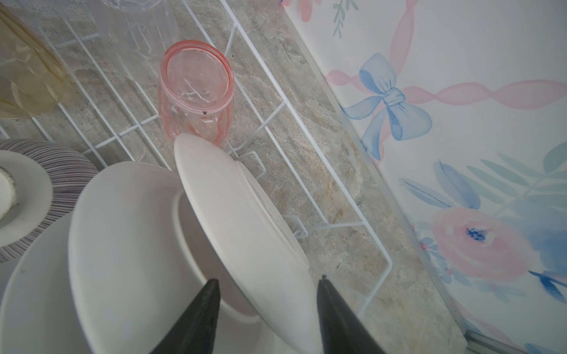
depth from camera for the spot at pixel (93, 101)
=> About 24.1cm
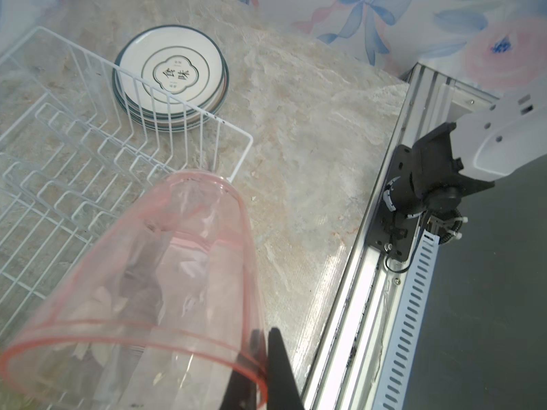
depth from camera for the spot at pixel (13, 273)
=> About 30.2cm
